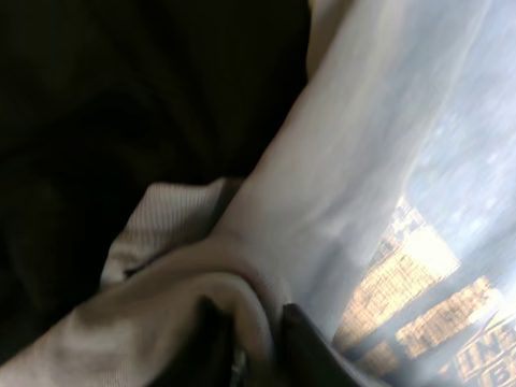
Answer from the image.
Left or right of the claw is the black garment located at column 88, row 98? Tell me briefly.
The black garment located at column 88, row 98? left.
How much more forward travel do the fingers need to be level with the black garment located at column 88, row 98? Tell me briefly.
About 4.2cm.
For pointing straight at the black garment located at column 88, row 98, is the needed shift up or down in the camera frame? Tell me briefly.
Should be up.
